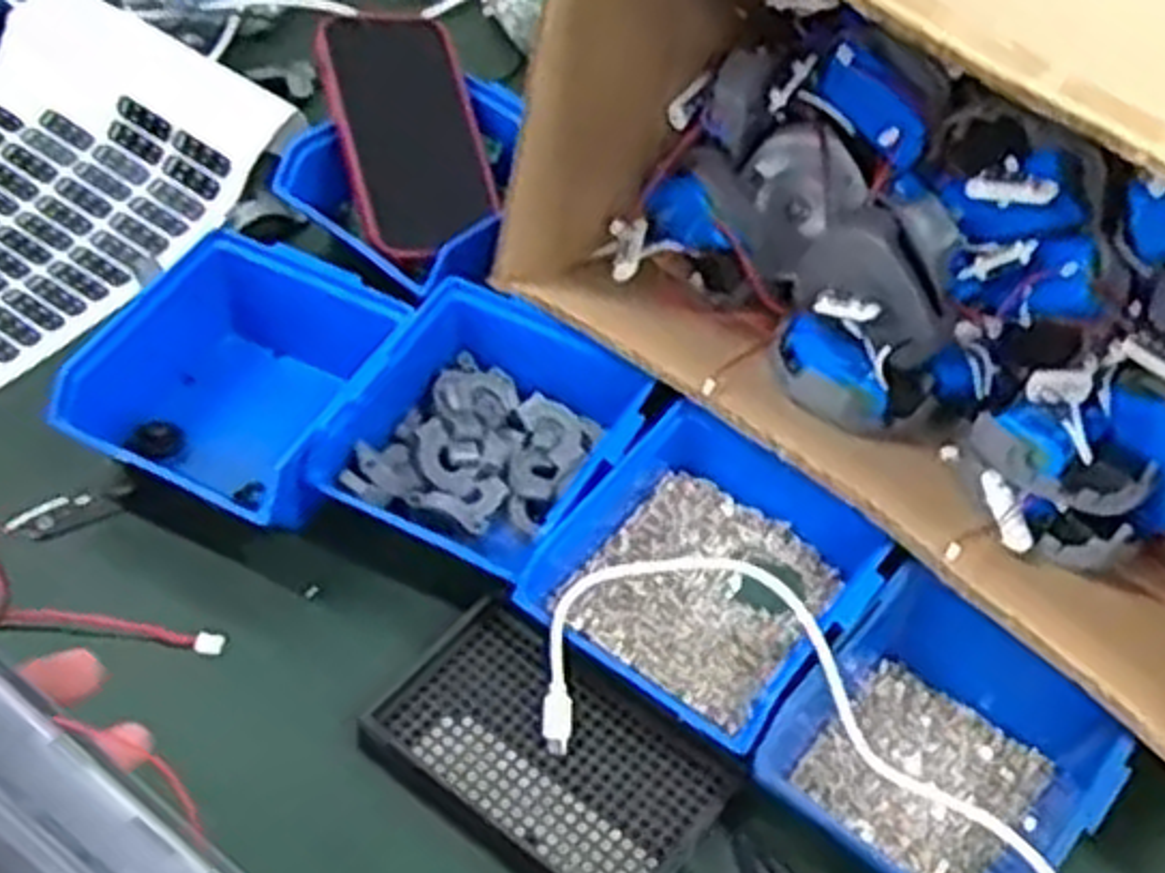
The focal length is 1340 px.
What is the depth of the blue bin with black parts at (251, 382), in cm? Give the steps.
Edges: (61, 367), (317, 499)
True size ≈ 14.1 cm
Apparent size = √((317 - 61)² + (499 - 367)²) = 288 px
Distance from the camera = focal length × true size / apparent size = 1340 × 14.1 / 288 = 65.6 cm
